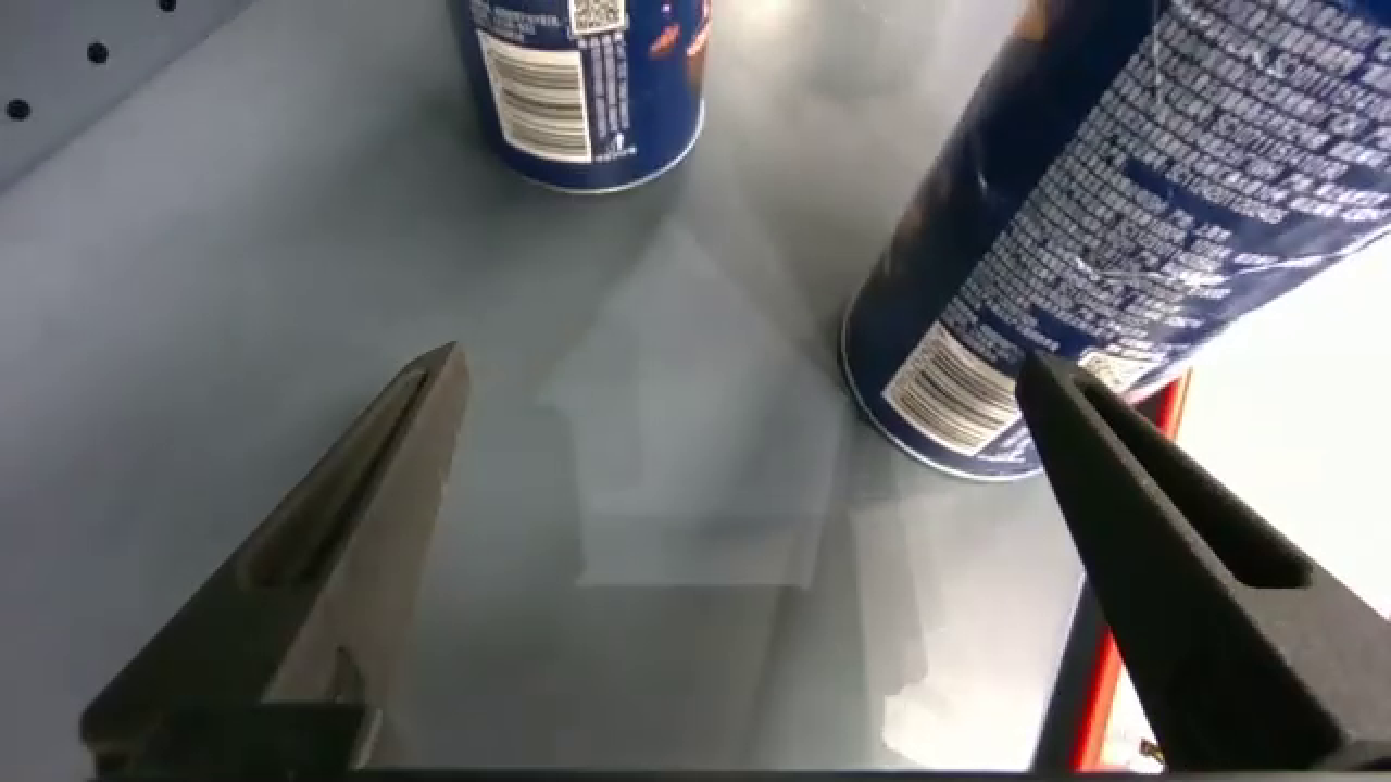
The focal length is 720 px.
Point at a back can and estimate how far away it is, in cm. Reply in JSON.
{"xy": [574, 90], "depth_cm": 16.1}
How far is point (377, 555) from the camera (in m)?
0.09
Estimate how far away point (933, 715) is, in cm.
14.4
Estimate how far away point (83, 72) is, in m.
0.19
